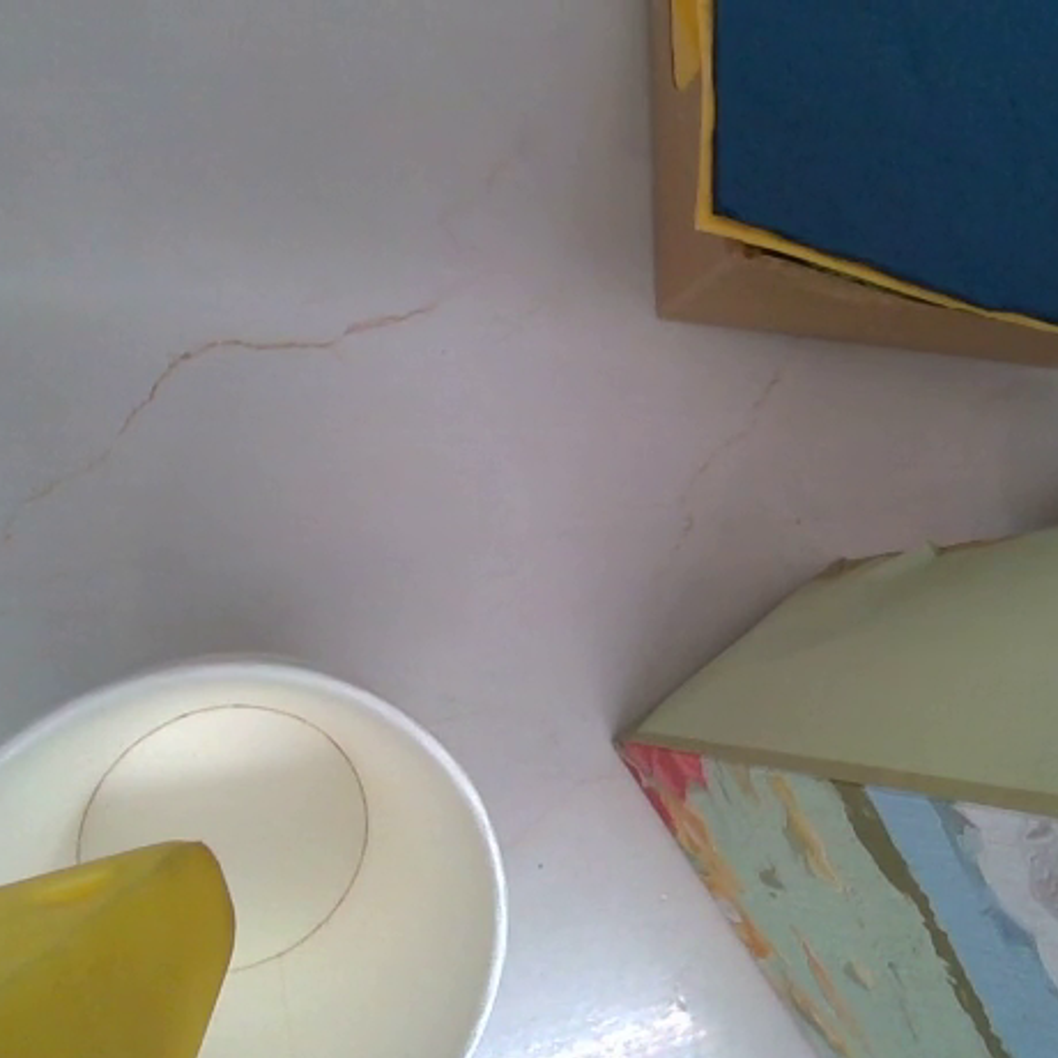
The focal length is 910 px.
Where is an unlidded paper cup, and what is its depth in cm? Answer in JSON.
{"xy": [348, 833], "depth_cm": 22.3}
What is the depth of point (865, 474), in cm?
34.0
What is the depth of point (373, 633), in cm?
26.0
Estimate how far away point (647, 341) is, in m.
0.305
